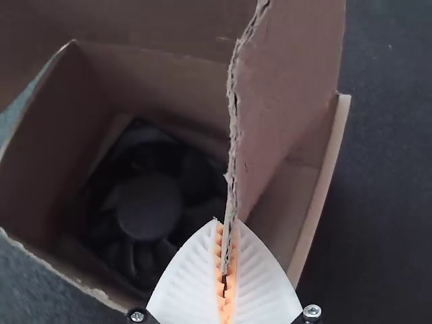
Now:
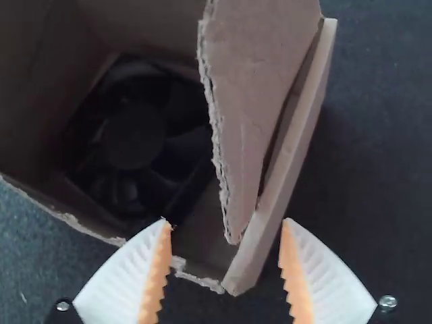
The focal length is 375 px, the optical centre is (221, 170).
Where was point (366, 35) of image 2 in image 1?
[379, 115]
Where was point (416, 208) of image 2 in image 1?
[415, 286]
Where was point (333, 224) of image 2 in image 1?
[338, 303]
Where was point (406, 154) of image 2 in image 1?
[410, 236]
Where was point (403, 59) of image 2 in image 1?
[413, 139]
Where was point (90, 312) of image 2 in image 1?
on the gripper
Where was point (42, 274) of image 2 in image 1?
out of view
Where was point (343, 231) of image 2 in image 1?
[347, 310]
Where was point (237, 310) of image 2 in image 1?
out of view
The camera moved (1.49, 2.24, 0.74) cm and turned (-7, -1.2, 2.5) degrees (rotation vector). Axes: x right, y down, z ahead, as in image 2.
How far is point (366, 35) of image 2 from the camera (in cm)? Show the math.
In image 1: (379, 115)
Lens distortion: too large to triangulate
Depth by eye ~ 24.2 cm
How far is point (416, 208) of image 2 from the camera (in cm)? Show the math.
In image 1: (415, 286)
Lens distortion: too large to triangulate
Depth by eye ~ 20.0 cm
